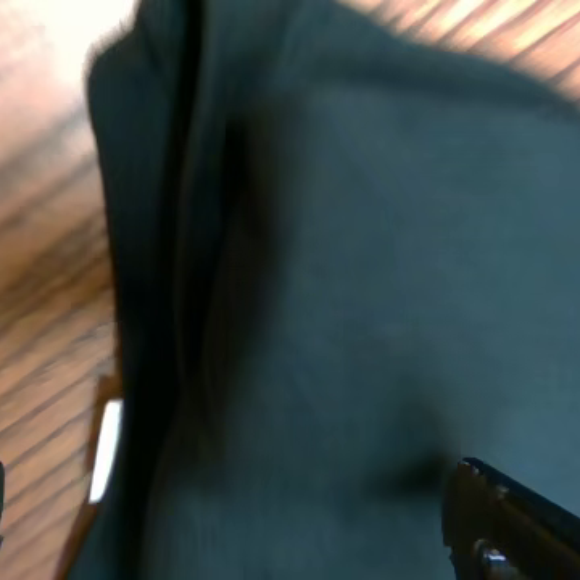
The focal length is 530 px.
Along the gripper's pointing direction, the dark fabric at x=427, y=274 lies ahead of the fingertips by 5.3 centimetres.
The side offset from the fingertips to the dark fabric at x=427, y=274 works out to 5.3 centimetres to the right.
